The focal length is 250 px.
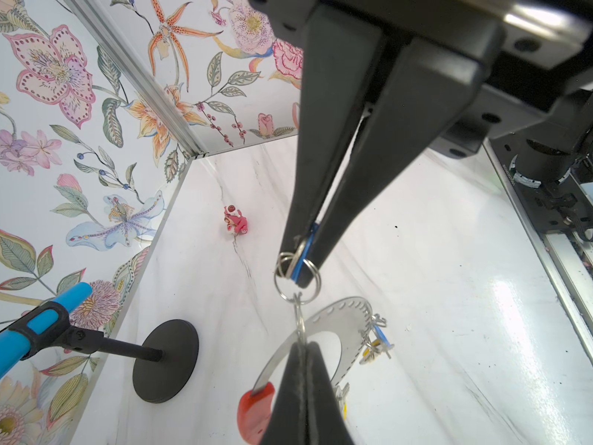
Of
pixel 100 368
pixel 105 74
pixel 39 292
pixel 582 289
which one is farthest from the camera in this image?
pixel 105 74

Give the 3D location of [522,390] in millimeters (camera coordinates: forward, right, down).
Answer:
(266, 245, 170)

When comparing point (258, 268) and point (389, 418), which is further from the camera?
point (258, 268)

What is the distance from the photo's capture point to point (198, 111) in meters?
0.715

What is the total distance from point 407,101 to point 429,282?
0.353m

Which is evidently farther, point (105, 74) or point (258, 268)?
point (105, 74)

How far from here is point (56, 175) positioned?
48.4 centimetres

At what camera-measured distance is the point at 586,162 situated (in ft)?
1.190

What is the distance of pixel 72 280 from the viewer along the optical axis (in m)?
0.492

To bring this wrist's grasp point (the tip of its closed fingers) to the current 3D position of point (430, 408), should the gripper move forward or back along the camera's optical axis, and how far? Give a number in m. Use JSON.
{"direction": "forward", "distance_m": 0.189}

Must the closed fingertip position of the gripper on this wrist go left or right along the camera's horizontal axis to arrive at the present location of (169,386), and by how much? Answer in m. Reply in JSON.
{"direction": "left", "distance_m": 0.196}

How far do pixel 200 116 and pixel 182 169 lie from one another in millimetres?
162

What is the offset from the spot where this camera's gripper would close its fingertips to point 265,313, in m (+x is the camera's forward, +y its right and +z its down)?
(0.319, -0.053, 0.090)

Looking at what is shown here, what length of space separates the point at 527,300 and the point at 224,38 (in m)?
0.705

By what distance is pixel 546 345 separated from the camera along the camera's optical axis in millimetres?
277

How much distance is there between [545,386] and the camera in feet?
0.859

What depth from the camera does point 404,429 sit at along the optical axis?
283mm

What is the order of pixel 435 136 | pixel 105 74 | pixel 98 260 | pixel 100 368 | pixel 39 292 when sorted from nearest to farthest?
pixel 435 136 → pixel 39 292 → pixel 100 368 → pixel 98 260 → pixel 105 74

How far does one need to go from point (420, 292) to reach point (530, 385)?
13.6cm

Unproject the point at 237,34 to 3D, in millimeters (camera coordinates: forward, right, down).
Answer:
(552, -131, -392)

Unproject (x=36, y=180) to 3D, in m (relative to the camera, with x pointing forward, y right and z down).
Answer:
(0.456, -0.460, -0.069)

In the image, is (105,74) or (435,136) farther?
(105,74)

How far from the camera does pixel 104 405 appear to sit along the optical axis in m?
0.426

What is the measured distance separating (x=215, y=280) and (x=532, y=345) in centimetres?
47.4

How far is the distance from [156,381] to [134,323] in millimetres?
141

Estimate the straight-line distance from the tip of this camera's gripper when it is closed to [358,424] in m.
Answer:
0.279

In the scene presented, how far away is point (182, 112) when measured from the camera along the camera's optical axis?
2.360 ft
